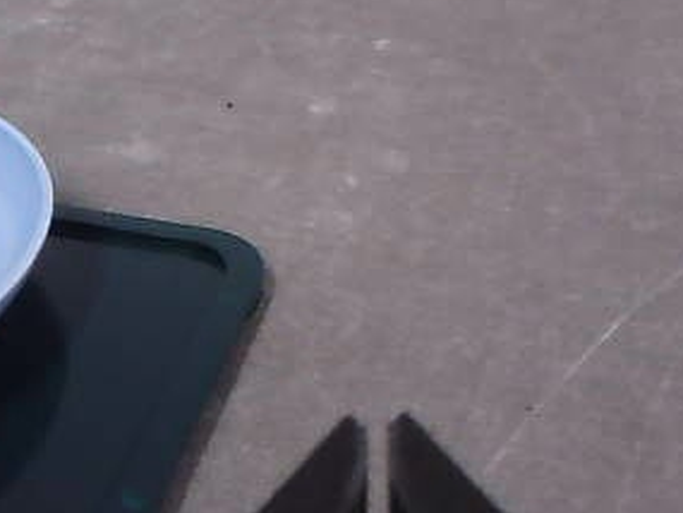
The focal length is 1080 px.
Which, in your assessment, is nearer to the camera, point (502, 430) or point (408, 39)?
point (502, 430)

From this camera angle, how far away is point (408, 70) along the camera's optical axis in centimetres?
52.7

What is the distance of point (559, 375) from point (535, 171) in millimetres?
133

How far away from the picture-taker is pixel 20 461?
289 millimetres

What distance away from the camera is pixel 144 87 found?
487 mm

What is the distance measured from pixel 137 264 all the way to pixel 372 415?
0.327 feet

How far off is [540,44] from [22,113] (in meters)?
0.270

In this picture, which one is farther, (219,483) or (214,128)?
(214,128)

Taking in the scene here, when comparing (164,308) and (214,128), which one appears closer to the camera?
(164,308)

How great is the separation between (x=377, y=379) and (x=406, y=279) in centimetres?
5.5

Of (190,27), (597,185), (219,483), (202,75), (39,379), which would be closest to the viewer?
(219,483)

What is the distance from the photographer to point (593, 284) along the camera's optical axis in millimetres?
385

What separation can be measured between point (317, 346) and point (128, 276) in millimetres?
68

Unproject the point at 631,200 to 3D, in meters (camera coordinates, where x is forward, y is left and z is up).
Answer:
(0.437, -0.118, 0.023)

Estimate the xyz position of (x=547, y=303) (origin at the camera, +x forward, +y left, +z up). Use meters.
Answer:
(0.374, -0.071, -0.016)

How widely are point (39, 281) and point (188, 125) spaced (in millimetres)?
127

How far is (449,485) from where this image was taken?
105 mm

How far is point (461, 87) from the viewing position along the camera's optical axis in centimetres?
51.6

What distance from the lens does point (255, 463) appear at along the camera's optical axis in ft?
0.985

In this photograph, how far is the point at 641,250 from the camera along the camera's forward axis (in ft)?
1.332

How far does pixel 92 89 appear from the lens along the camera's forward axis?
48.0 cm

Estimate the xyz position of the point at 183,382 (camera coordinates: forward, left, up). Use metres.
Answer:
(0.315, 0.045, -0.036)

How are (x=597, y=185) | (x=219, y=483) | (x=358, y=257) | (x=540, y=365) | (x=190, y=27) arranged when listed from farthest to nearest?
(x=190, y=27), (x=597, y=185), (x=358, y=257), (x=540, y=365), (x=219, y=483)
